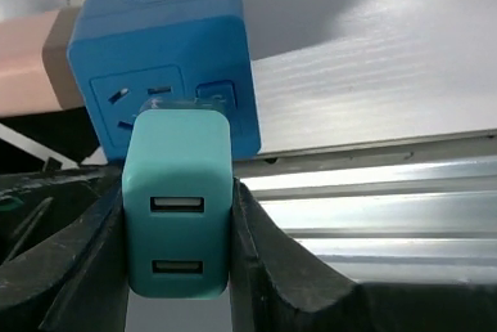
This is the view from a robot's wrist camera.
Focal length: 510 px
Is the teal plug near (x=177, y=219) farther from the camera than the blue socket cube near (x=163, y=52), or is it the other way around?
The blue socket cube is the farther one.

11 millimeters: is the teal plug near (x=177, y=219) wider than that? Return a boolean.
true

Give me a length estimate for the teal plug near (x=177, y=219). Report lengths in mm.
around 50 millimeters

